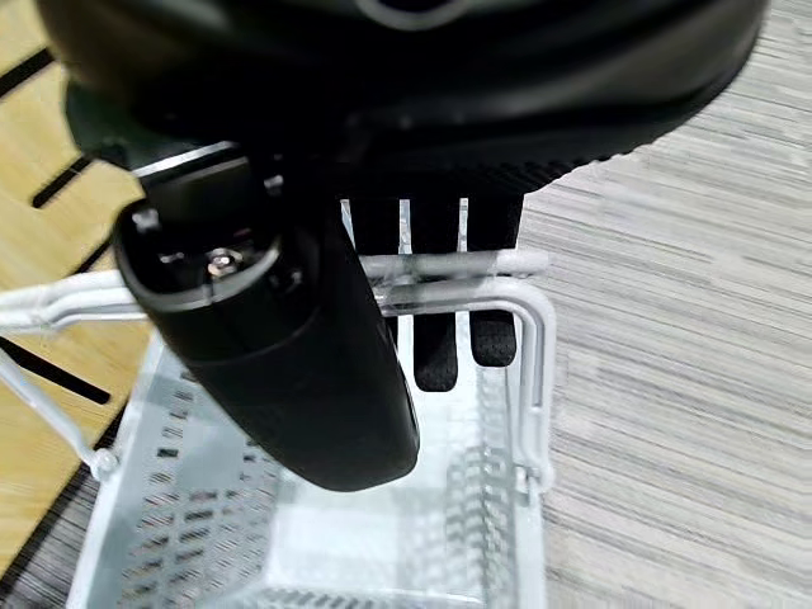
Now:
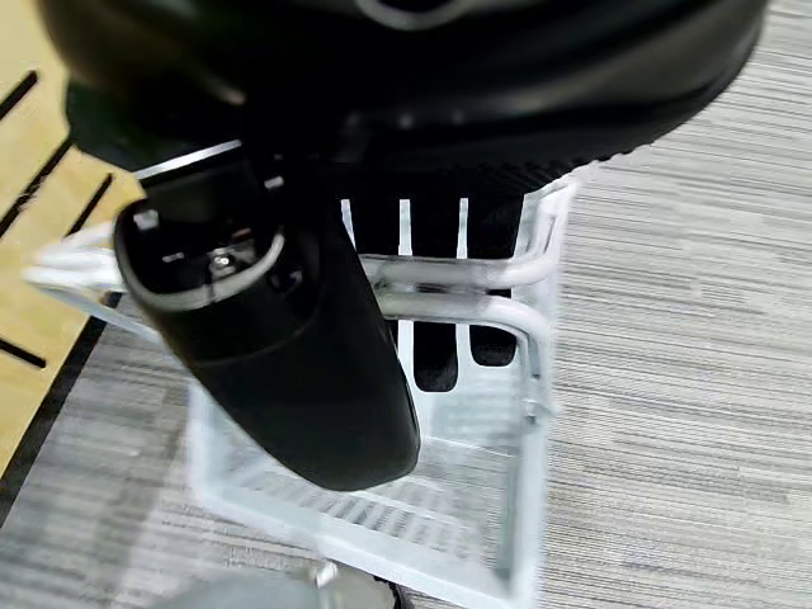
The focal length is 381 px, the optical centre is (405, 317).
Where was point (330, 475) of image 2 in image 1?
on the gripper
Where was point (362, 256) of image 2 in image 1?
on the gripper
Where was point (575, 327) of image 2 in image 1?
[720, 460]
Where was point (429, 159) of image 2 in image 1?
on the gripper
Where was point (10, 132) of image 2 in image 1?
hidden
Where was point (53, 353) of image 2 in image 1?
[114, 381]
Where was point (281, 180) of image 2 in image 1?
on the gripper
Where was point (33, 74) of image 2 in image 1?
hidden
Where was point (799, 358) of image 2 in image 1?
out of view
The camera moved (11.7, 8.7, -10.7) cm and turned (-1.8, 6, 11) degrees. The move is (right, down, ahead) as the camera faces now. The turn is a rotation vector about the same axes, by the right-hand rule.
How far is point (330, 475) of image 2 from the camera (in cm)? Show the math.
In image 1: it moves with the camera, so can't triangulate
Estimated depth ≈ 8.5 cm
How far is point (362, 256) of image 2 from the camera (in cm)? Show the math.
In image 1: it moves with the camera, so can't triangulate
Estimated depth ≈ 9.6 cm
